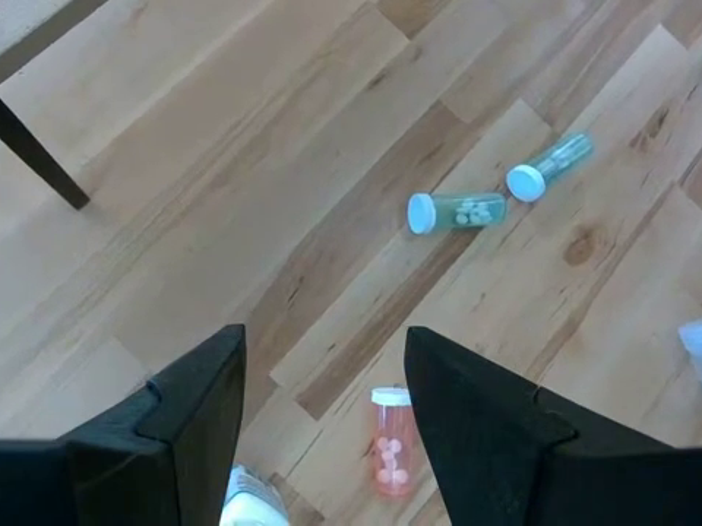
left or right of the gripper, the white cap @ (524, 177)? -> right
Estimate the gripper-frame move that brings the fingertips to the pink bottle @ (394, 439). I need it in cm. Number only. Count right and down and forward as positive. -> 5.5, 15.0, 14.9
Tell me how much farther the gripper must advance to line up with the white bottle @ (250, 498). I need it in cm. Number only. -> 8.5
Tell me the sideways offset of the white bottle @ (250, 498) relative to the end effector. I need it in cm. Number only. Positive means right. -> -3.1
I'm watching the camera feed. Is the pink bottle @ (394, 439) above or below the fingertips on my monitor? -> below
